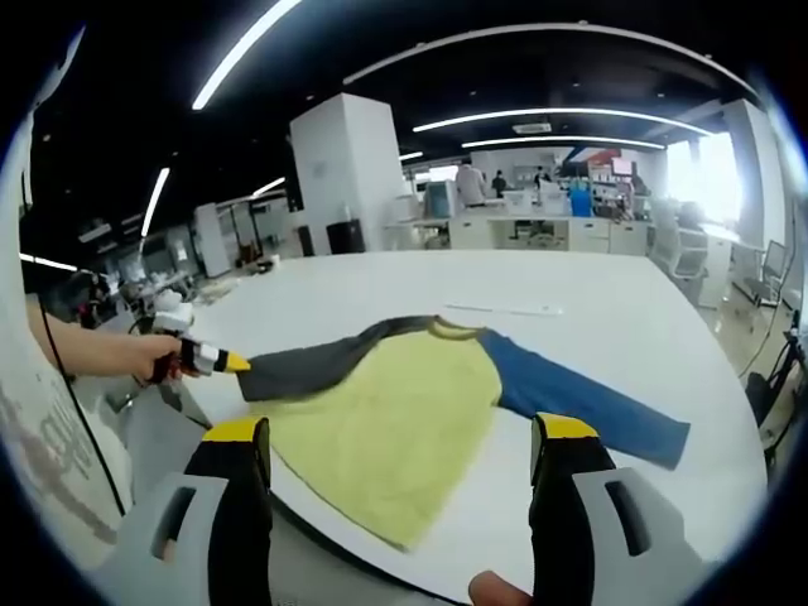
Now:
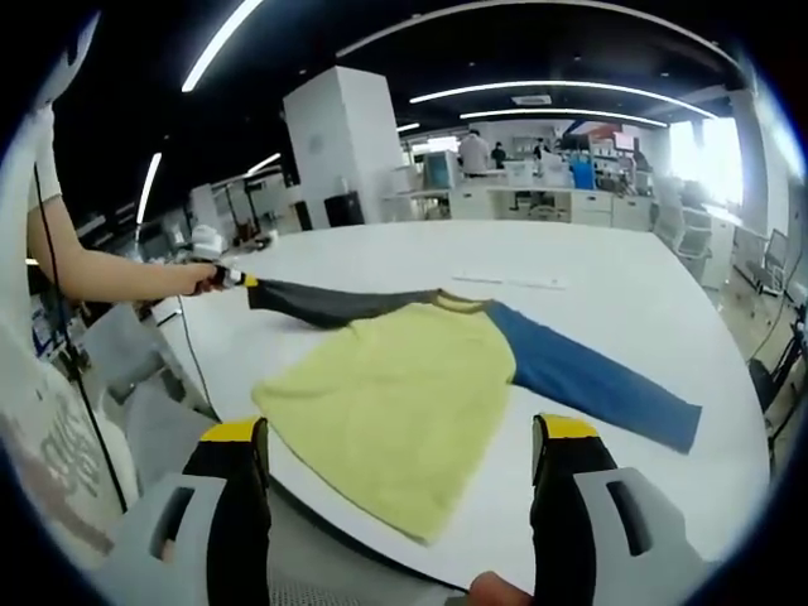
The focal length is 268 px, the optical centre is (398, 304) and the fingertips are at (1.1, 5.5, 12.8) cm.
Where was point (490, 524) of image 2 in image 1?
[468, 536]
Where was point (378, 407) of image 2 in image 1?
[368, 425]
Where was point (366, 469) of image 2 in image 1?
[355, 482]
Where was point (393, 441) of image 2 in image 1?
[381, 457]
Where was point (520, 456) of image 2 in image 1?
[503, 475]
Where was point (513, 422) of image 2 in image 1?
[497, 442]
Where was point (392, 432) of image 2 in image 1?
[380, 449]
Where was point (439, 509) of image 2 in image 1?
[421, 520]
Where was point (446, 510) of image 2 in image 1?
[427, 521]
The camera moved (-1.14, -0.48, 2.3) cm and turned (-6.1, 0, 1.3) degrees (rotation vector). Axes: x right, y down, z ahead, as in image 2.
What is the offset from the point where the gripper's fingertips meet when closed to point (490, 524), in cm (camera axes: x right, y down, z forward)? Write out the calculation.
In image 1: (468, 536)
Lens distortion: too large to triangulate
Depth by eye ≈ 18.0 cm
Right of the camera ≈ 8.8 cm
Down from the camera ≈ 21.1 cm
From the fingertips = (right, down, depth) - fingertips = (8.8, 21.1, 18.0) - (1.1, 5.5, 12.8) = (7.7, 15.6, 5.2) cm
Between the fingers? no
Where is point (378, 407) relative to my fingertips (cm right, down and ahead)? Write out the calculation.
In image 1: (368, 425)
Lens distortion: too large to triangulate
Depth by eye ≈ 35.0 cm
Right of the camera ≈ -2.9 cm
Down from the camera ≈ 14.2 cm
From the fingertips = (right, down, depth) - fingertips = (-2.9, 14.2, 35.0) - (1.1, 5.5, 12.8) = (-4.0, 8.7, 22.2) cm
Between the fingers? no
